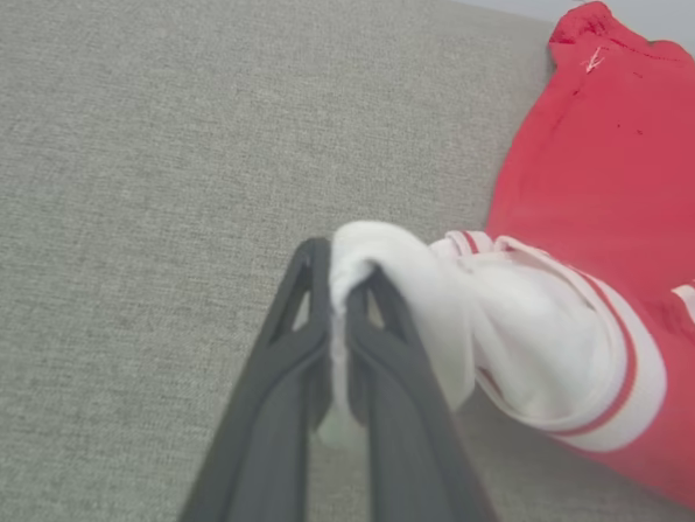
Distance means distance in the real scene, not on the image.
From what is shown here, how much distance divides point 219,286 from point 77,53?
15.8 cm

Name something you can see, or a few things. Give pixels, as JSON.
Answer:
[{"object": "cloth", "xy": [422, 300]}]

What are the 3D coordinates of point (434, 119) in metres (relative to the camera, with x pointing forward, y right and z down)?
(0.286, 0.044, -0.072)

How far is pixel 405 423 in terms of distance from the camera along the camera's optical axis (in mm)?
69

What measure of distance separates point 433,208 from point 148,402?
13.5 cm

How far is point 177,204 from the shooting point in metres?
0.219

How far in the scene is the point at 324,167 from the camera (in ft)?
0.814

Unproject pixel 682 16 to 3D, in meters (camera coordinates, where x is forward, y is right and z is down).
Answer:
(0.578, 0.359, -0.260)

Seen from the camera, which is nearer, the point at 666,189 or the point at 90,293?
the point at 90,293

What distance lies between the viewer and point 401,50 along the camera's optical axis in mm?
333

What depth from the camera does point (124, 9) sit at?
308mm

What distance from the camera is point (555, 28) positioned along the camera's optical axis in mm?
409

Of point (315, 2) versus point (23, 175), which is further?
point (315, 2)

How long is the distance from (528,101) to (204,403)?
24.5 centimetres

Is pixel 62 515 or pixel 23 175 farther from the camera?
pixel 23 175

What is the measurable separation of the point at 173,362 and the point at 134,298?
0.027 meters

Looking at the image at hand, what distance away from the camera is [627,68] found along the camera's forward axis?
0.348 meters

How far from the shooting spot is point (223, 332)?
189 millimetres
